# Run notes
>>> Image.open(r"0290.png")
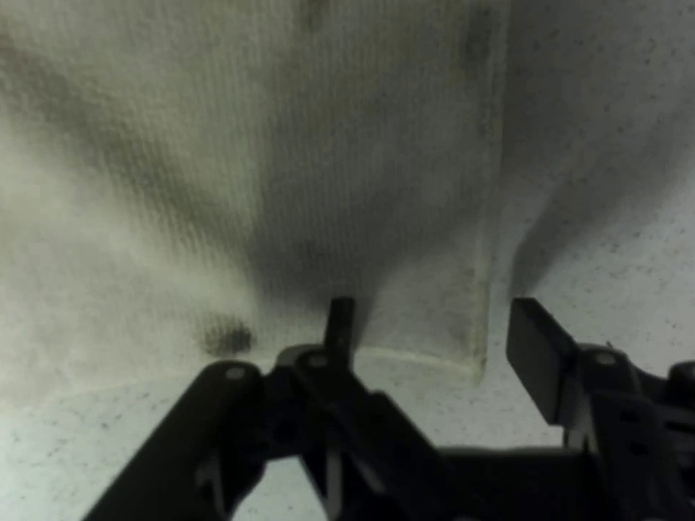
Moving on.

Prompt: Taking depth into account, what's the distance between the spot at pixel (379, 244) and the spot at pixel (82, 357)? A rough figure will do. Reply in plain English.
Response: About 9 cm.

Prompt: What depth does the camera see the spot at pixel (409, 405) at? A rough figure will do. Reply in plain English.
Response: Around 20 cm.

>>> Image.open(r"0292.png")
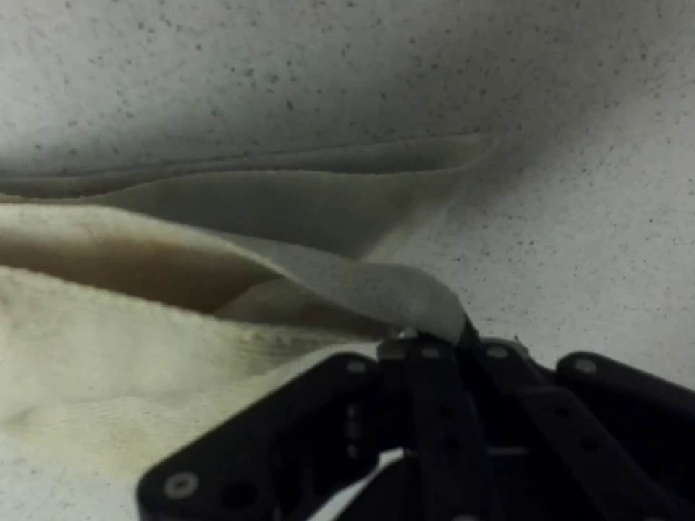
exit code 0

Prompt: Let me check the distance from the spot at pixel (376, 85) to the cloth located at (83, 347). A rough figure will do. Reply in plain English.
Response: I get 14 cm.

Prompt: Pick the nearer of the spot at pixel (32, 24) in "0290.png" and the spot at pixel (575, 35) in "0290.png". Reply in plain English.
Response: The spot at pixel (32, 24) in "0290.png" is the nearer one.

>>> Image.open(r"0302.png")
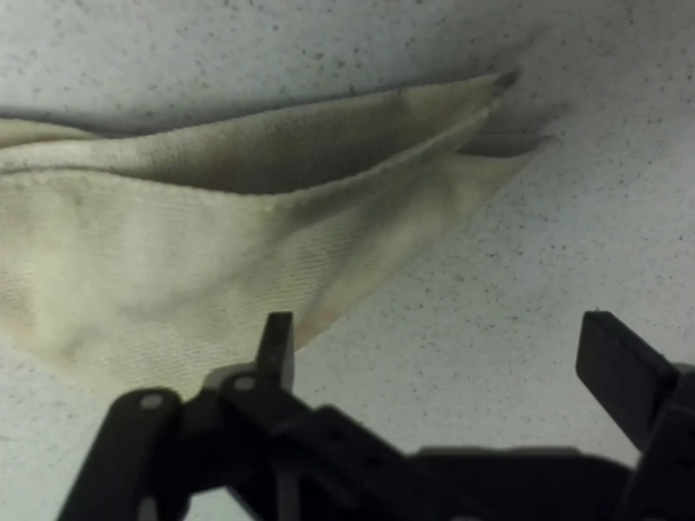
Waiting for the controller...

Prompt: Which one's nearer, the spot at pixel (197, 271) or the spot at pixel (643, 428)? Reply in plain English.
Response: Pretty sure it's the spot at pixel (643, 428).

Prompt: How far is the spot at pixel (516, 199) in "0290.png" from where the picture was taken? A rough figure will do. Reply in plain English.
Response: Approximately 17 cm.

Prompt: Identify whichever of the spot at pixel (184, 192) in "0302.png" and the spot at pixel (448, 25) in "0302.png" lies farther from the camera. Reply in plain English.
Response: The spot at pixel (448, 25) in "0302.png".

